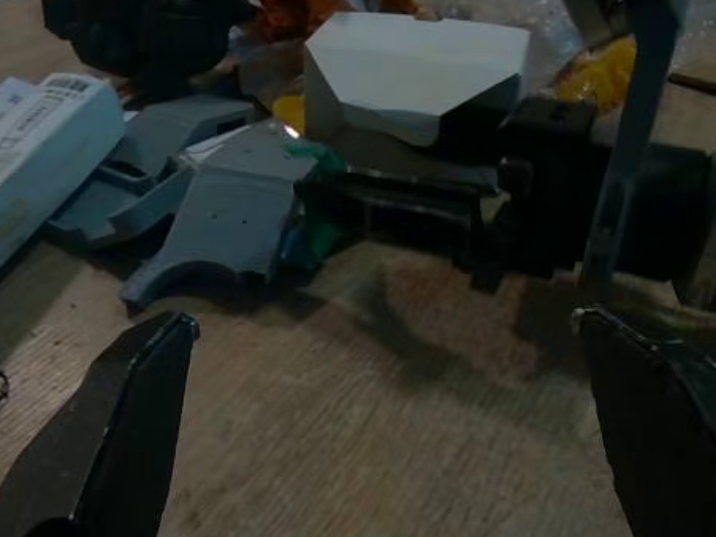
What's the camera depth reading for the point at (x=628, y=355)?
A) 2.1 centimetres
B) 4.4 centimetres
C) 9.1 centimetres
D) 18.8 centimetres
C)
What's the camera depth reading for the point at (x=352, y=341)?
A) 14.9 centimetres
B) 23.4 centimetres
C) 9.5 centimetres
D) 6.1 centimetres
B)
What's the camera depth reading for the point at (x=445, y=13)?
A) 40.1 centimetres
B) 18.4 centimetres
A)
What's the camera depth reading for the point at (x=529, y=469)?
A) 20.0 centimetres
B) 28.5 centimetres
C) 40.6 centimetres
A)
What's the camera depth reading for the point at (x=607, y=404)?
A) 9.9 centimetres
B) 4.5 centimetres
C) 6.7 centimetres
A)
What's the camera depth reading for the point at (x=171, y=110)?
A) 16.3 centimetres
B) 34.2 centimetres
B)
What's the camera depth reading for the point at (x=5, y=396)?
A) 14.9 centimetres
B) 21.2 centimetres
B)
